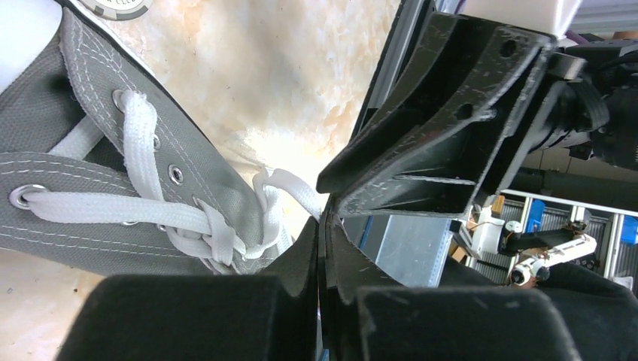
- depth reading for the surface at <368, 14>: 324 millimeters.
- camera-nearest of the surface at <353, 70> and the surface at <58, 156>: The surface at <58, 156>.
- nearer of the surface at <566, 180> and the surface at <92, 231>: The surface at <92, 231>.
